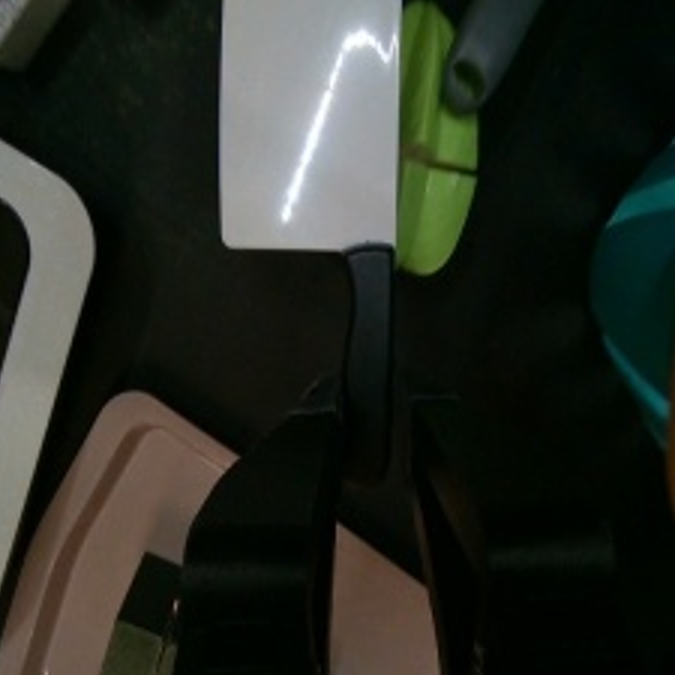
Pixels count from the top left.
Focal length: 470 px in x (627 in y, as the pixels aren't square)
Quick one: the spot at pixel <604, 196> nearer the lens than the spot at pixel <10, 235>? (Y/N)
N
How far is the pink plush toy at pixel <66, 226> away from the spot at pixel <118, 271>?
I can't tell, because I don't see any pink plush toy.
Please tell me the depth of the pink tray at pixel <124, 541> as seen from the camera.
Roughly 0.225 meters.
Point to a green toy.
<430, 133>
